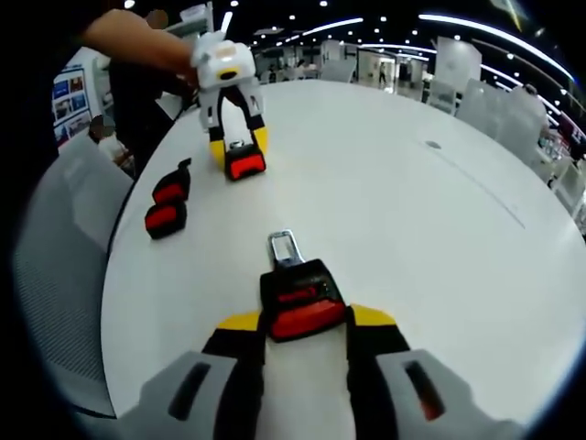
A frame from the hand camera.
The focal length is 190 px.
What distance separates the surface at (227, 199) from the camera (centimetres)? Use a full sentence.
The depth of the surface at (227, 199) is 23cm.
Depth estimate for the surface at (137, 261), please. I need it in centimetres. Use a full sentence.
The distance between the lens and the surface at (137, 261) is 17cm.
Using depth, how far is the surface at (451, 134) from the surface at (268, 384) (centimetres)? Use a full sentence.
Going straight from the surface at (451, 134) to the surface at (268, 384) covers 69cm.
